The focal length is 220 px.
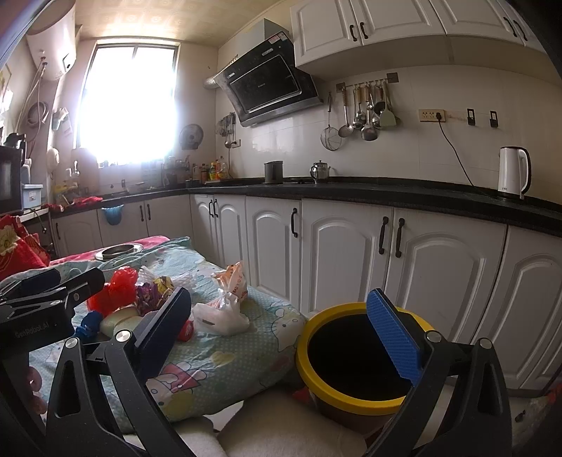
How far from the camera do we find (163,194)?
1575 millimetres

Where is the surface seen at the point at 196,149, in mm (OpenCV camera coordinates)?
(-936, -923, 2189)

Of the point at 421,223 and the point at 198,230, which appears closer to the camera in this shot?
the point at 421,223

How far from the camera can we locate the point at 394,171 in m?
1.071

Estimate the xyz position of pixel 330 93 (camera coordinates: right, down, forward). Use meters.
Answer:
(0.349, -0.934, 1.221)

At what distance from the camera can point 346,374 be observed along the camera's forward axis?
17.39 inches

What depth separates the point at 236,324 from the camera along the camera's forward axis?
27.9cm

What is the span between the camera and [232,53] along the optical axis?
1880mm

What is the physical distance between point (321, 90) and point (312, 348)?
147.9 centimetres

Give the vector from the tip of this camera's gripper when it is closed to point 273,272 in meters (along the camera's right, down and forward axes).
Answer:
(-0.032, 0.178, 0.988)

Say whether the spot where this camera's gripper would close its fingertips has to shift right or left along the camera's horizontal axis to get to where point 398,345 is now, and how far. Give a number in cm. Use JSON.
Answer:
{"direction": "right", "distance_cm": 4.9}

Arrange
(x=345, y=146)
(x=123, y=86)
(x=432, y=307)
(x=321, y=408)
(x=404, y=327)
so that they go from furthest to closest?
(x=123, y=86)
(x=345, y=146)
(x=432, y=307)
(x=321, y=408)
(x=404, y=327)

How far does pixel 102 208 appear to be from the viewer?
1.196 metres

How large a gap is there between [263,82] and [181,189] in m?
1.108

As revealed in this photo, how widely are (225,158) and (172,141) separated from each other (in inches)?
25.19

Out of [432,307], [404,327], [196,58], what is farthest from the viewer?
[196,58]

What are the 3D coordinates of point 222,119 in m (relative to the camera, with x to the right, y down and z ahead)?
(-0.656, -1.279, 2.179)

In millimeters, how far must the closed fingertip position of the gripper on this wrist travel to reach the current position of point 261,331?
206

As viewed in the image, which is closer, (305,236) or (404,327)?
(404,327)

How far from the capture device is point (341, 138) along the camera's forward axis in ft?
4.107

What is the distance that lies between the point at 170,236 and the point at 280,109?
1368mm

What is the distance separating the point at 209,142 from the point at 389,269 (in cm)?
232.6

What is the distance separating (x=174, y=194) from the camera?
5.400ft

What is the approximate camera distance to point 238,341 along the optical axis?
0.273 m

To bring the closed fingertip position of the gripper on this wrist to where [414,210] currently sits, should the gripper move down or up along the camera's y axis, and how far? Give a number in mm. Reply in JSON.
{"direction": "up", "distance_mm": 101}

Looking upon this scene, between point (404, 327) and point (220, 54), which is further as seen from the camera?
point (220, 54)

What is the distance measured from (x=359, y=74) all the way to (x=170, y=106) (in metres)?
1.985
